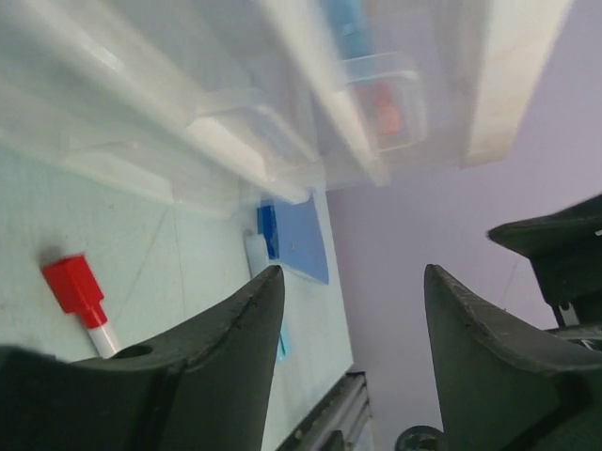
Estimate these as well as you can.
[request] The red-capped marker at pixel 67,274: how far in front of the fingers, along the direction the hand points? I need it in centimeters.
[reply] 1.3 cm forward.
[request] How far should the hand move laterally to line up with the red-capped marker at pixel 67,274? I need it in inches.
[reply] 5.0 in to the left to line up with the red-capped marker at pixel 67,274.
